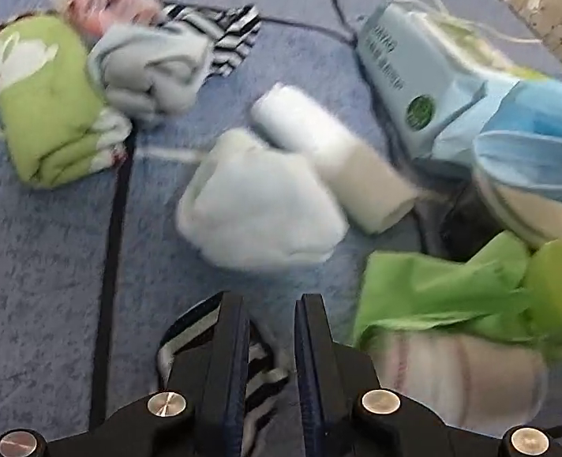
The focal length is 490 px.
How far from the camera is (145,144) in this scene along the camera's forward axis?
0.247 m

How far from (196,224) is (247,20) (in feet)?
0.525

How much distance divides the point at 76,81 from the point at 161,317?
4.69 inches

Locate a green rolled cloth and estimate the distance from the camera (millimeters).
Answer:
(49, 114), 202 millimeters

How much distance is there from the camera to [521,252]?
0.214 m

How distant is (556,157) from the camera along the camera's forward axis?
0.134 meters

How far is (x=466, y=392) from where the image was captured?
6.55 inches

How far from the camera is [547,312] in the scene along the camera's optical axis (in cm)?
19.2

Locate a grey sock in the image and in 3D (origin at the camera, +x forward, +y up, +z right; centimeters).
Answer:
[151, 67], at (20.4, 7.2, -5.8)

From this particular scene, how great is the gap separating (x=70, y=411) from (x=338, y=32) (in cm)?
34.8

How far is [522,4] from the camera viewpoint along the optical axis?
0.756 m

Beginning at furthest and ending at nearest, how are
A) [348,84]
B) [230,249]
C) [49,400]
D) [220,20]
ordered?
[348,84]
[220,20]
[230,249]
[49,400]

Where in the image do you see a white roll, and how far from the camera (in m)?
(333, 154), 0.260 m

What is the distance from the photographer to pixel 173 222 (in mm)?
222

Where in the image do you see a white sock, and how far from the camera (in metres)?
(262,201), 0.188 metres

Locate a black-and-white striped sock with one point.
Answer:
[262, 367]

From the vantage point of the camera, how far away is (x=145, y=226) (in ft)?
0.710

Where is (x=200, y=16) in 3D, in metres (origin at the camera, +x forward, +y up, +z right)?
(0.279, 0.131, -0.050)

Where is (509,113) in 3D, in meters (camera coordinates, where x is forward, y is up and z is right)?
(0.149, 0.038, 0.078)

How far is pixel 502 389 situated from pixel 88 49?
0.861ft

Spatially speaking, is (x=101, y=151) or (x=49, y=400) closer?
(x=49, y=400)

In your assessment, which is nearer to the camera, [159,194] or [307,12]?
[159,194]
